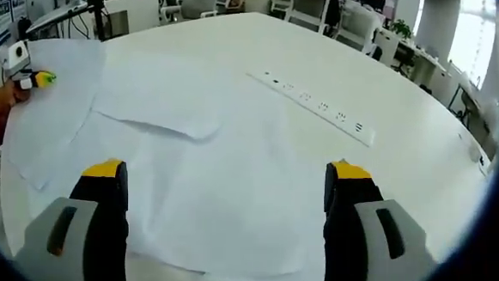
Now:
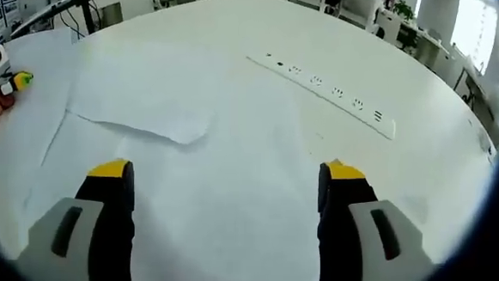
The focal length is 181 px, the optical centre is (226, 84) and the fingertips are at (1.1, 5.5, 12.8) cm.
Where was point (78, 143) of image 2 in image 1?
[102, 138]
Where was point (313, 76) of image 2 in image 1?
[303, 92]
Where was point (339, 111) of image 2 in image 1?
[324, 122]
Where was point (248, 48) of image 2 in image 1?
[248, 64]
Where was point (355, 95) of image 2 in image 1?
[339, 109]
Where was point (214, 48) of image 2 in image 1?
[220, 65]
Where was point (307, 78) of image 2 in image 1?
[297, 94]
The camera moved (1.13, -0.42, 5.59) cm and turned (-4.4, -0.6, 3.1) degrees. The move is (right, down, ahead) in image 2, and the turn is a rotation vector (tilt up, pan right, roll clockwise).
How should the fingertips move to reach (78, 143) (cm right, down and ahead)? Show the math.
Same point in image 1: (102, 138)
Lens distortion: too large to triangulate
Depth ≈ 16.2 cm
Right of the camera ≈ -18.6 cm
Down from the camera ≈ 7.4 cm
Offset = (right, down, depth) − fingertips = (-18.6, 7.4, 16.2) − (1.1, 5.5, 12.8) = (-19.7, 1.9, 3.4) cm
If I closed now, would that point be between the fingertips? no
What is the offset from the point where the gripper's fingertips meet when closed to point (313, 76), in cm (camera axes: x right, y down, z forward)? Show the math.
Same point in image 1: (303, 92)
Lens distortion: small
Corrected for the turn = (303, 92) rotated by (4.4, 0.6, -3.1) degrees = (305, 74)
Shift in x = 305 − 313 = -8 px, too small to triangulate
Depth ≈ 28.9 cm
Right of the camera ≈ 15.2 cm
Down from the camera ≈ -1.3 cm
Offset = (right, down, depth) − fingertips = (15.2, -1.3, 28.9) − (1.1, 5.5, 12.8) = (14.1, -6.8, 16.1) cm
If I closed now, would that point be between the fingertips? no
